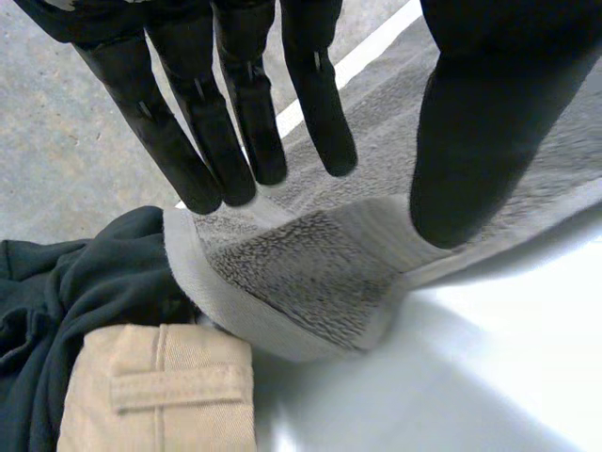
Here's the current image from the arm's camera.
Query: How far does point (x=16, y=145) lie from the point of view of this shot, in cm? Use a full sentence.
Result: From where the picture was taken, point (x=16, y=145) is about 50 cm away.
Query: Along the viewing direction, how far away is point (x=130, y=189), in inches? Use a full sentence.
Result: From the viewpoint of this photo, point (x=130, y=189) is 23 in away.
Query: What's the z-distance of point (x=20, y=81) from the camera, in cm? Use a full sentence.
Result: Point (x=20, y=81) sits 49 cm from the camera.
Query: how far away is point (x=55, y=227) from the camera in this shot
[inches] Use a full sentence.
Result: Point (x=55, y=227) has a depth from the camera of 22 in.
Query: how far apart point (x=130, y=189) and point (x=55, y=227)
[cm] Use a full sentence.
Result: The actual distance between point (x=130, y=189) and point (x=55, y=227) is close to 12 cm.
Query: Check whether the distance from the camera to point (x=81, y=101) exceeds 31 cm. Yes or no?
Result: Yes.
